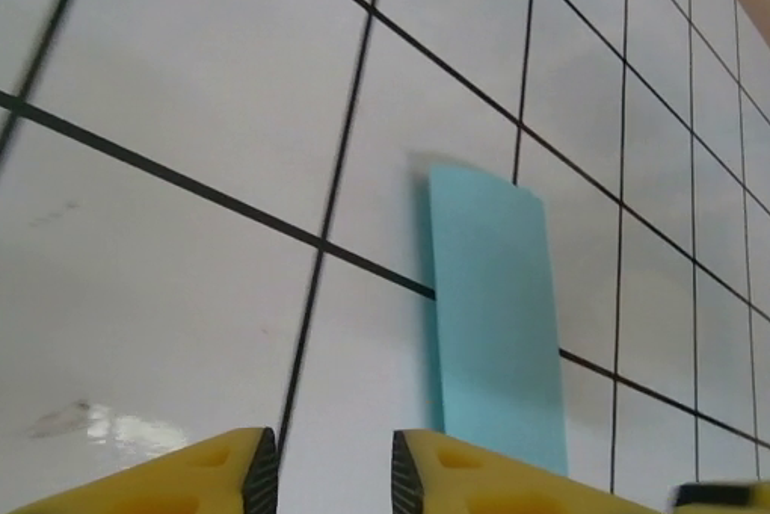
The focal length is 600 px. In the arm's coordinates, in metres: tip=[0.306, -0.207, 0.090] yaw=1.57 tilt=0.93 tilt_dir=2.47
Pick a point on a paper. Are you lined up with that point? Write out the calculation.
Paper: pixel (495, 310)
Spot straight below the gripper: (132, 422)
Offset right in the image ≈ 0.155 m
Offset up in the image ≈ 0.039 m
Image right, in the arm's axes = (cos(yaw), sin(yaw)) = (cos(1.57), sin(1.57)) = (0.001, 1.000)
Image up, in the arm's axes = (-sin(yaw), cos(yaw)) = (-1.000, 0.001)
Move = offset right · image right + offset up · image up = 0.155 · (0.001, 1.000) + 0.039 · (-1.000, 0.001) = (-0.039, 0.155) m
New position = tip + move = (0.306, -0.207) + (-0.039, 0.155) = (0.267, -0.052) m
Length of the move = √((-0.039)² + 0.155²) = 0.160 m
Lined up (within 0.02 m)? 0.160 ≥ 0.02, so no
